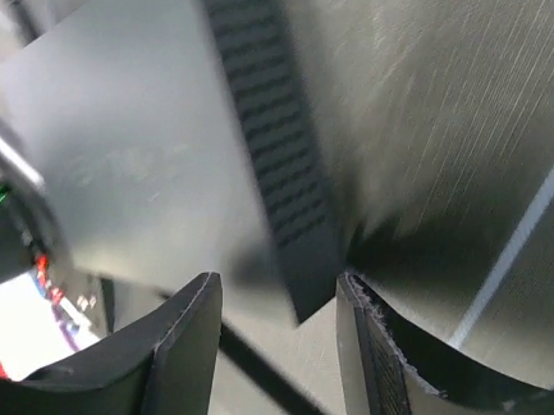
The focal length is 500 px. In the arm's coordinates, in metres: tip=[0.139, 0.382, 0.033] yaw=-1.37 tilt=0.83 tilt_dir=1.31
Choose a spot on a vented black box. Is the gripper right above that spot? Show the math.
Vented black box: at (160, 109)
Going straight down, the gripper lands at: (276, 287)
Gap right in the image: about -0.037 m
Gap up in the image: about 0.047 m
Image right, in the arm's axes = (cos(yaw), sin(yaw)) = (cos(-1.37), sin(-1.37)) = (0.199, -0.980)
Image up, in the arm's axes = (-sin(yaw), cos(yaw)) = (0.980, 0.199)
Move = gap right * image right + gap up * image up = -0.037 * (0.199, -0.980) + 0.047 * (0.980, 0.199) = (0.039, 0.046) m
New position = tip + move = (0.139, 0.382) + (0.039, 0.046) = (0.178, 0.428) m
Length of the move = sqrt(0.039^2 + 0.046^2) = 0.060 m
Lined up (within 0.02 m)? 0.060 >= 0.02, so no
